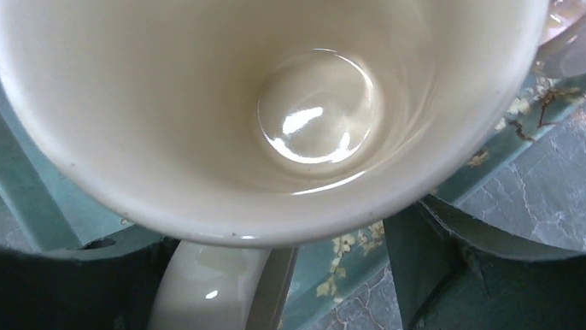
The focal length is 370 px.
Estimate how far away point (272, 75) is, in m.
0.168
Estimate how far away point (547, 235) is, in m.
0.183
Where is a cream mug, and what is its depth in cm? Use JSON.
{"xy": [265, 73], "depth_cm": 16.4}
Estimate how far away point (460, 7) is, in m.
0.081
